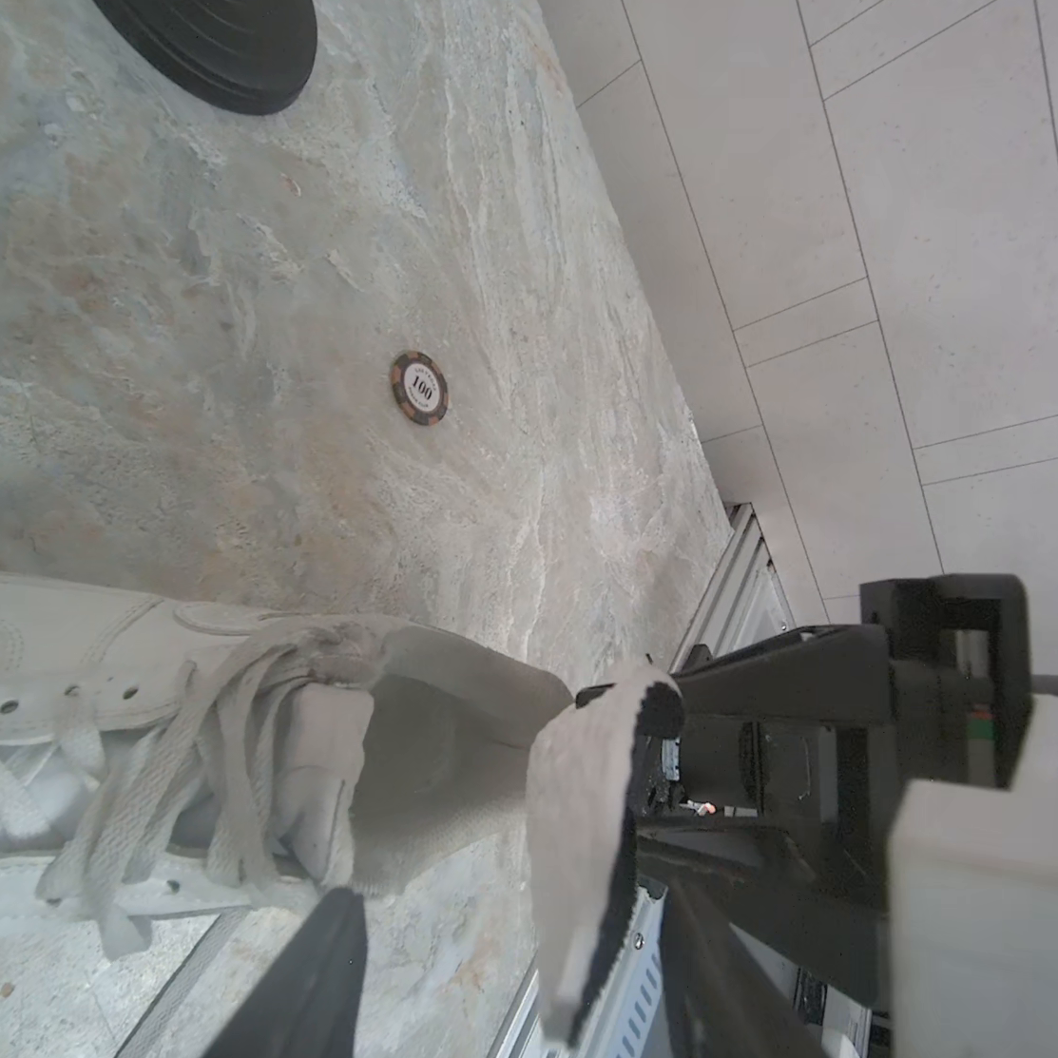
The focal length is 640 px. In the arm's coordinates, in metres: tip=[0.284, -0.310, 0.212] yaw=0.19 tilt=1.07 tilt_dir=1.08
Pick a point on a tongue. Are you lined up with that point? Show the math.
Tongue: pixel (324, 765)
Going straight down, the gripper lands at: (267, 854)
Offset right in the image ~ 0.008 m
Offset up in the image ~ 0.018 m
Image right, in the arm's axes = (cos(yaw), sin(yaw)) = (cos(0.19), sin(0.19)) = (0.982, 0.189)
Image up, in the arm's axes = (-sin(yaw), cos(yaw)) = (-0.189, 0.982)
Move = offset right * image right + offset up * image up = 0.008 * (0.982, 0.189) + 0.018 * (-0.189, 0.982) = (0.004, 0.019) m
Target = tip + move = (0.284, -0.310) + (0.004, 0.019) = (0.288, -0.291) m
Length of the move = sqrt(0.004**2 + 0.019**2) = 0.019 m
Lined up (within 0.02 m)? 0.019 < 0.02, so yes
